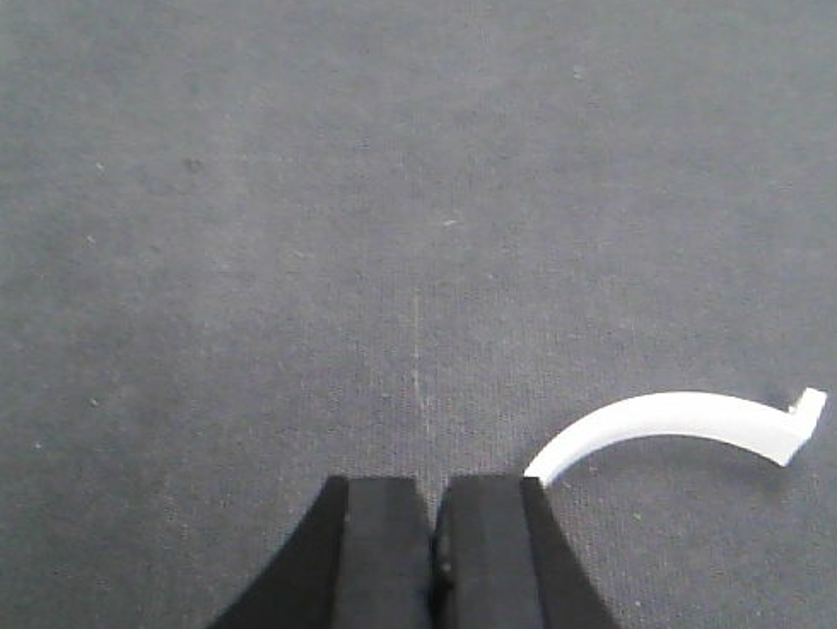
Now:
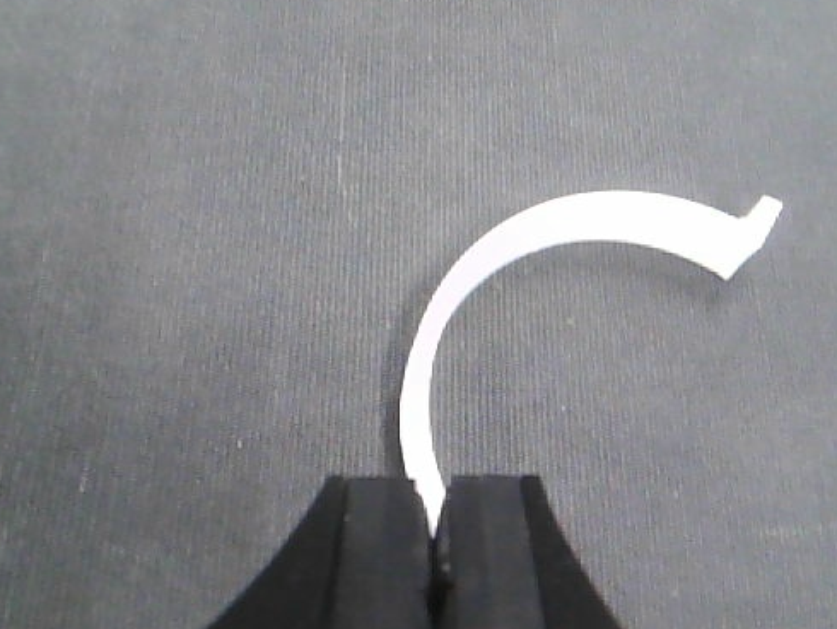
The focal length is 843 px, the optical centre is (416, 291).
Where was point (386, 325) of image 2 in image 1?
hidden
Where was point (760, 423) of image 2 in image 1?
[832, 610]
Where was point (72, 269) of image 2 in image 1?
[190, 491]
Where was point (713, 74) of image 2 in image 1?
[750, 271]
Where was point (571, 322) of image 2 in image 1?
[638, 516]
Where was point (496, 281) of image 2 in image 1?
[565, 479]
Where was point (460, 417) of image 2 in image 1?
hidden
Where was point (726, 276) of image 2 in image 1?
[782, 462]
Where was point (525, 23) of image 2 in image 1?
[573, 238]
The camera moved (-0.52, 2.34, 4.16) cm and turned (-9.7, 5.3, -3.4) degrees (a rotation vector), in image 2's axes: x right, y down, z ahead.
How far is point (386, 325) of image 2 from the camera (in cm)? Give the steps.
In image 1: hidden, so can't triangulate
Depth by eye ≈ 30.1 cm
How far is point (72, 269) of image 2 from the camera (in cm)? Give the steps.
In image 1: (190, 491)
Lens distortion: small
Corrected for the turn = (190, 491) rotated by (9.7, -5.3, 3.4) degrees = (103, 332)
Parallax in y = 332 - 269 = 63 px
Pixels from centre = 332 - 291 = 41 px
Depth = (focal length × move down - pixels from centre × move ahead) / parallax = (843 × 2.34 - 41 × 4.16) / 63 = (1972.62 - 170.56) / 63 = 1802.06 / 63 = 28.6 cm
